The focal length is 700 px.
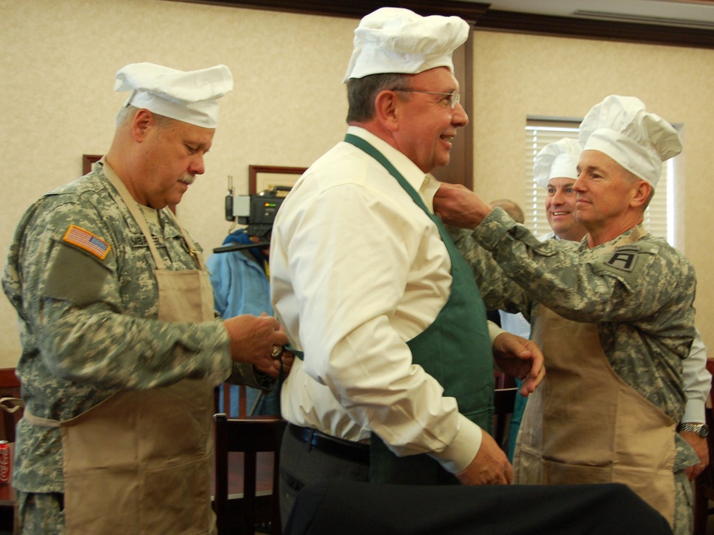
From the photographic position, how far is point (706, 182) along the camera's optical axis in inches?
207

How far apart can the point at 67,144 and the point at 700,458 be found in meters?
3.68

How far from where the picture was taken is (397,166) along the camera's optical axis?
1441mm

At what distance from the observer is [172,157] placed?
1625 millimetres

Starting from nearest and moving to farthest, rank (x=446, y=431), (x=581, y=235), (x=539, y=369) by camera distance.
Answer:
(x=446, y=431)
(x=539, y=369)
(x=581, y=235)

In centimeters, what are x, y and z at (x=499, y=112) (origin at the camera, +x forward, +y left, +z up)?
(490, -99, 109)

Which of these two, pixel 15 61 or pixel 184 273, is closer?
pixel 184 273

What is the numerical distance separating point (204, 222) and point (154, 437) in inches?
117

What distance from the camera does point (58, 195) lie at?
4.74 ft

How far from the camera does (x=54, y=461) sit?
1.42 meters

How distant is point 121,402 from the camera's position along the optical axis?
147 cm

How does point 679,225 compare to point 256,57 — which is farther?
point 679,225

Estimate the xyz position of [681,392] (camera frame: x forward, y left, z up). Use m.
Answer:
(1.66, -0.77, -0.30)

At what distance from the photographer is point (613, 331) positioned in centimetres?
165

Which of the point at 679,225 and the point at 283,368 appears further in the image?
the point at 679,225

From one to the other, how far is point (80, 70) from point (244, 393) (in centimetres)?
246

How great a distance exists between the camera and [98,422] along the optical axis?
4.74ft

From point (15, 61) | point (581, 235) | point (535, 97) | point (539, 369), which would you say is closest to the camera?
point (539, 369)

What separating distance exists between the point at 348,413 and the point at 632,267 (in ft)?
2.49

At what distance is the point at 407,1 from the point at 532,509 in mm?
4057

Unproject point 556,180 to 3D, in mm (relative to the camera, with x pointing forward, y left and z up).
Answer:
(3229, -921, 402)

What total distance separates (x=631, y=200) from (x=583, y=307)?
0.43m

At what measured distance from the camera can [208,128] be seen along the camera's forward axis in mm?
1685
